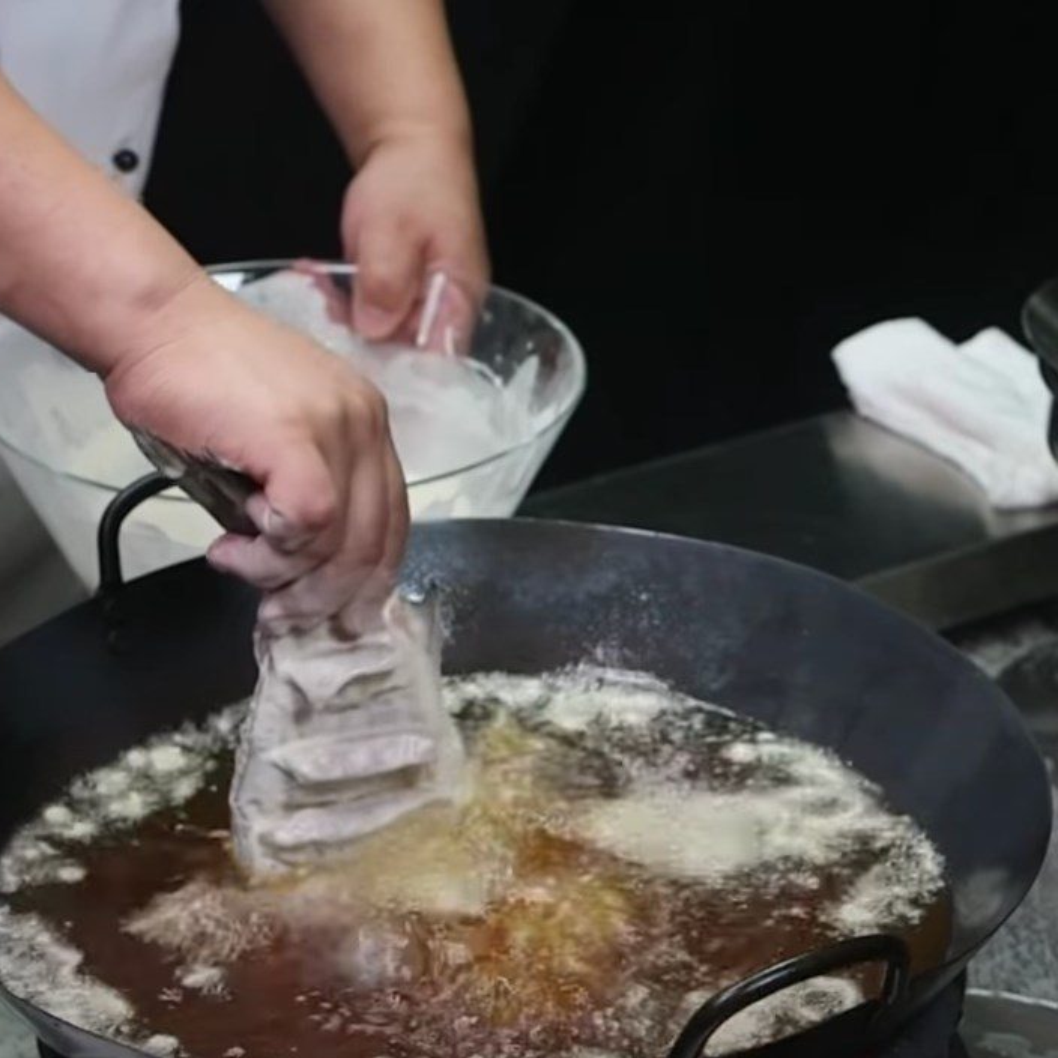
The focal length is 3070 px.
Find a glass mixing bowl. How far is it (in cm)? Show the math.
Location: (432, 442)
Edges: (3, 451), (580, 388)
Size in the image = sqrt((580 - 3)^2 + (451 - 388)^2) = 580 px
Physical size: about 27.0 cm
Distance = focal length * physical size / size in the image = 3070 * 27.0 / 580 = 142.9 cm
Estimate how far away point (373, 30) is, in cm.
148.2
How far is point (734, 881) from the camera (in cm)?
113.4
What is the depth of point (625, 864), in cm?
114.3
